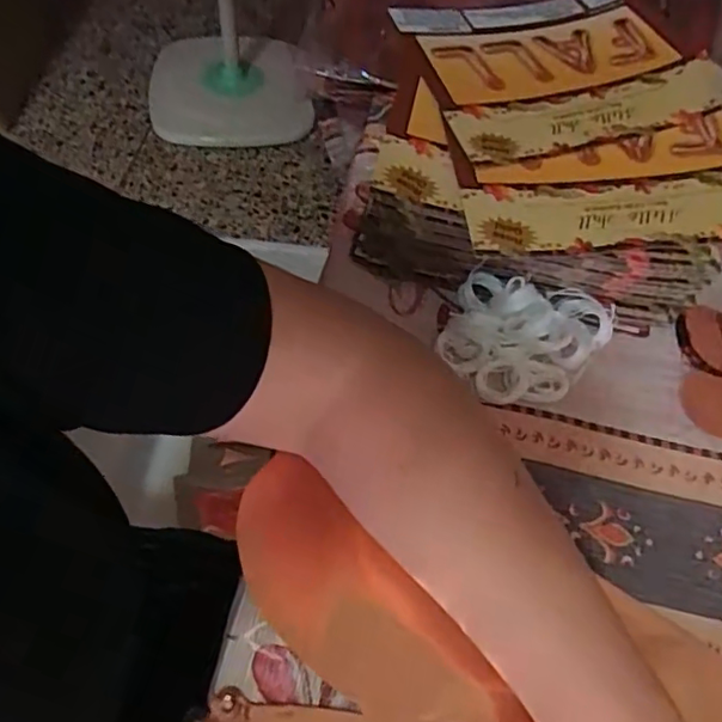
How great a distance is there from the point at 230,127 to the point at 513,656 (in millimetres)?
1406

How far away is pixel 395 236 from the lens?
40.8cm

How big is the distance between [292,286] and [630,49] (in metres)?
0.32

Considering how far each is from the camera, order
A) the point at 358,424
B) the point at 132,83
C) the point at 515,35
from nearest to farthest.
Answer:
the point at 358,424
the point at 515,35
the point at 132,83

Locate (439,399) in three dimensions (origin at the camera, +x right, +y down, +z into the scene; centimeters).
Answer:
(3.4, 1.7, 29.7)

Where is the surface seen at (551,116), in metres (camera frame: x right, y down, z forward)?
(0.120, -0.154, 0.432)

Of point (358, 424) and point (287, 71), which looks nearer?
point (358, 424)

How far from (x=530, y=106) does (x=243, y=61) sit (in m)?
1.19

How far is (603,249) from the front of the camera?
382 mm

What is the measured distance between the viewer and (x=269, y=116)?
1.46 m

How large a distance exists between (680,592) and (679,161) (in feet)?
0.82

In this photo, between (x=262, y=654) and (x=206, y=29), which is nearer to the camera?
(x=262, y=654)

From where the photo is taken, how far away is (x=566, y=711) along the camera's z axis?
0.29 metres

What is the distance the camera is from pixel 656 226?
39.0 cm

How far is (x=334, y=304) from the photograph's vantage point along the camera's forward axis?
31.2 cm

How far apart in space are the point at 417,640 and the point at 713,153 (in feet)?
1.09

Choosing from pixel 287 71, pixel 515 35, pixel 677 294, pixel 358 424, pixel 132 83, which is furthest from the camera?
pixel 132 83

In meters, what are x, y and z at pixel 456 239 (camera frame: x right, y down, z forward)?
(0.055, -0.070, 0.392)

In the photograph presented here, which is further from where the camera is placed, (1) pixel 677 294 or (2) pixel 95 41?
(2) pixel 95 41

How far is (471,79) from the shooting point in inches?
17.76

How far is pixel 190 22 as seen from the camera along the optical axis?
153.5cm

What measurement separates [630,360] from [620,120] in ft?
0.50

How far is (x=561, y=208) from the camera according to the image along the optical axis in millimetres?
394
